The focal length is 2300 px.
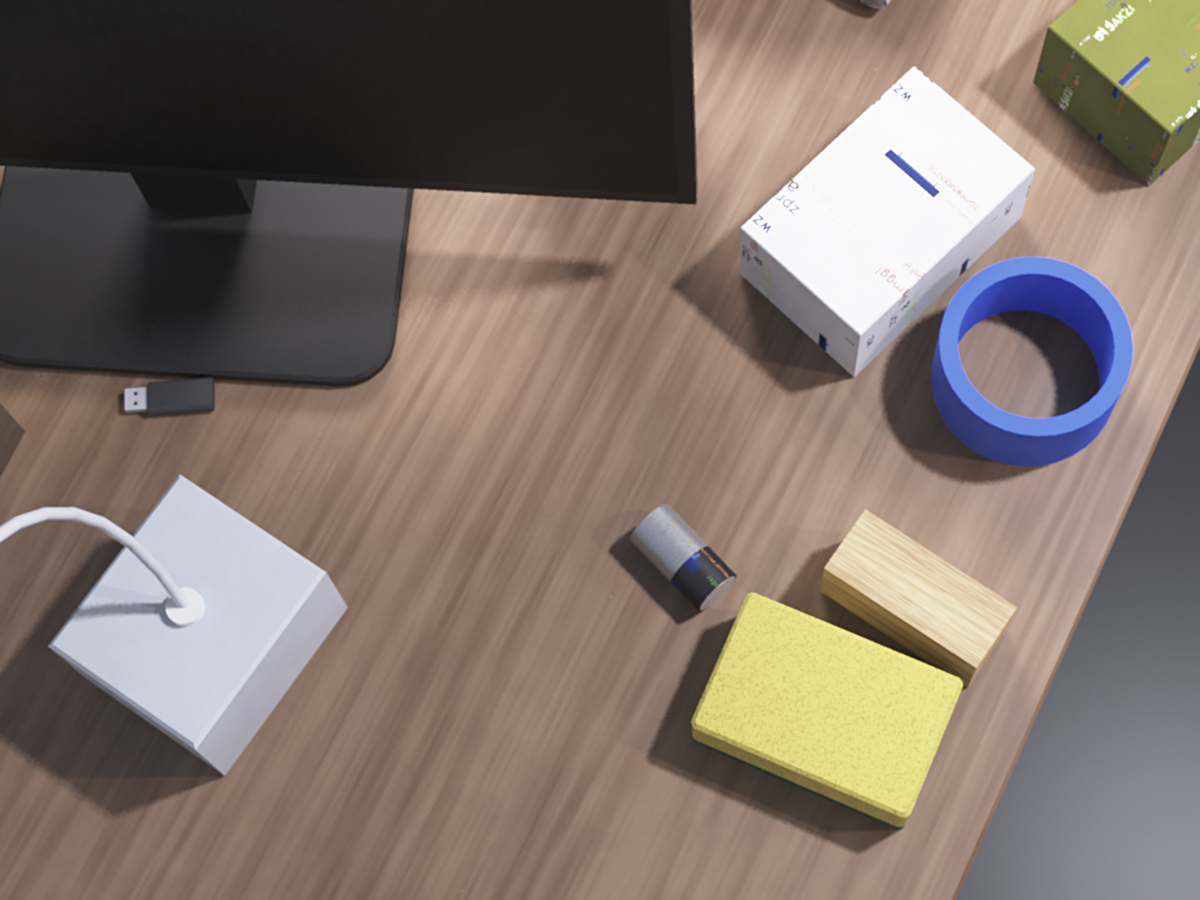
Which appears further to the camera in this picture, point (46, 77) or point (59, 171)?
point (59, 171)

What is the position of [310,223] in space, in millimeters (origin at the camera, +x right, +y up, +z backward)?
(-152, 119, -1204)

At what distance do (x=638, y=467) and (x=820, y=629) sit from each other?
13.4 centimetres

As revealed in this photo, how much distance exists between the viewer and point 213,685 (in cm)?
106.7

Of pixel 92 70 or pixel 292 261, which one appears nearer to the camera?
pixel 92 70

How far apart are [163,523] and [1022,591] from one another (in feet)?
1.375

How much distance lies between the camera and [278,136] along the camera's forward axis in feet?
3.586

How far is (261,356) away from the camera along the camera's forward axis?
3.878ft

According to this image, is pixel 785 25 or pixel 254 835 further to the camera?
pixel 785 25

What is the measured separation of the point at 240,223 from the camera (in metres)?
1.207

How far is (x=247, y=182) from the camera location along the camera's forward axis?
1.194 metres

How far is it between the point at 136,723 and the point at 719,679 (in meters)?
0.290

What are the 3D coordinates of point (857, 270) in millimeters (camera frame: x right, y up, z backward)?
(126, 88, -1126)

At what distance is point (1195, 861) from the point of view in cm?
197.7

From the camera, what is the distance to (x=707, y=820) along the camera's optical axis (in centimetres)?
110.4

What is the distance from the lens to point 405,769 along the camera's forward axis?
1120 millimetres

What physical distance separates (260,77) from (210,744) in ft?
1.016

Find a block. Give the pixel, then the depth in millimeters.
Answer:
(916, 598), 1089 millimeters
